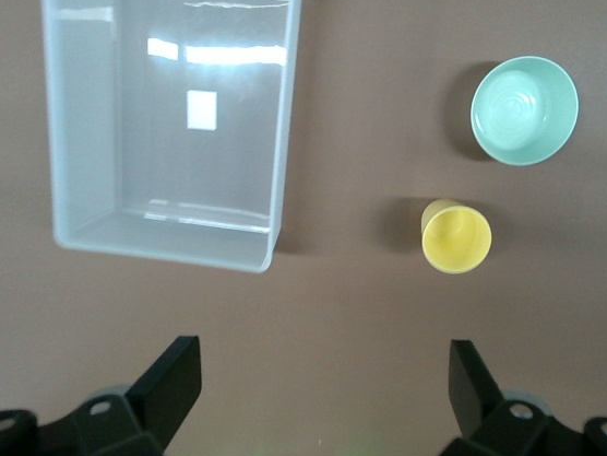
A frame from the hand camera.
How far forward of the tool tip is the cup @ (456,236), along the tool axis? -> 38.3 cm
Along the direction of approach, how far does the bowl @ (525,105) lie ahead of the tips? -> 36.2 cm
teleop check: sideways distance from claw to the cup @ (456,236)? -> right by 14.4 cm
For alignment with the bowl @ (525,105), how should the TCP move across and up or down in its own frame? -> right by 22.0 cm, up by 14.9 cm
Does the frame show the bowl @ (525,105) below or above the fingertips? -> above
